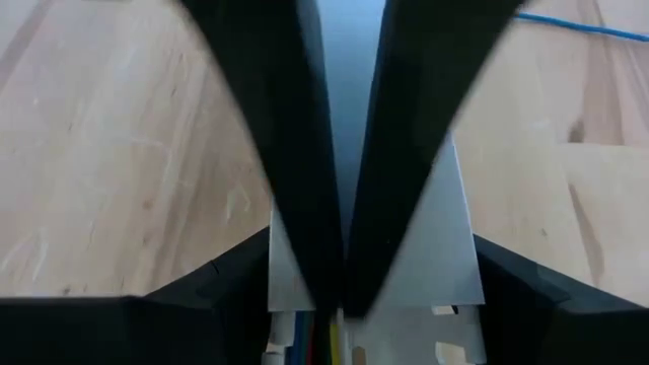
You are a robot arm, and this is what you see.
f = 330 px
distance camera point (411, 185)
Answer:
66 mm
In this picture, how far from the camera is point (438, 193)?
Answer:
92 mm
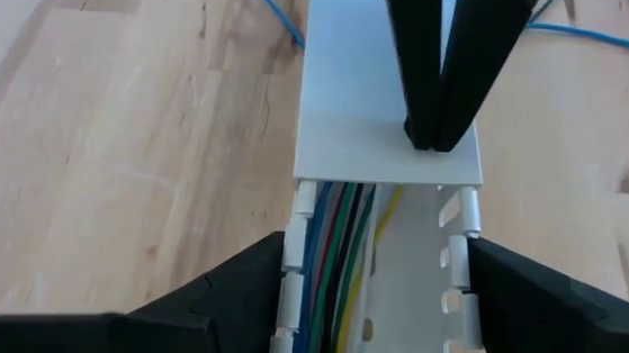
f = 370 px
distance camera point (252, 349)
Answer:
76 mm
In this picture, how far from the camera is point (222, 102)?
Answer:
168 mm
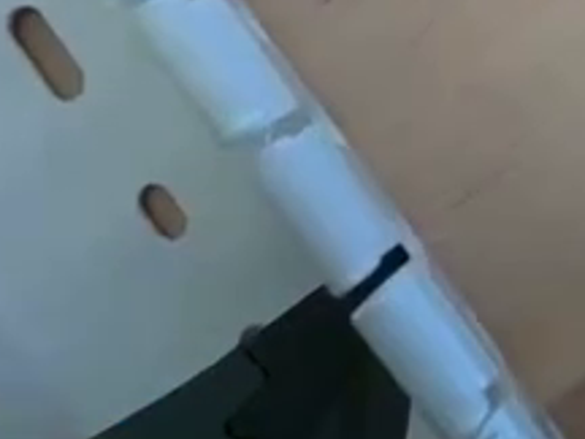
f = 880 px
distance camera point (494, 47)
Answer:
110 mm
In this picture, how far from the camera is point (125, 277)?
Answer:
118 mm
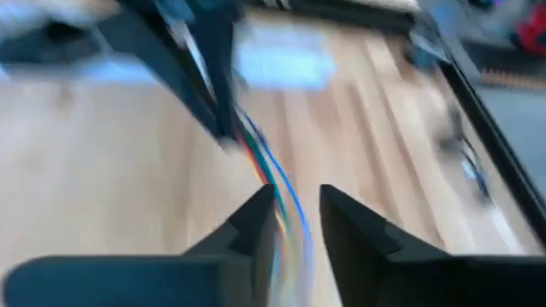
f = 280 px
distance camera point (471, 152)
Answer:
394 mm
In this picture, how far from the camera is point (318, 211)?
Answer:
289 mm
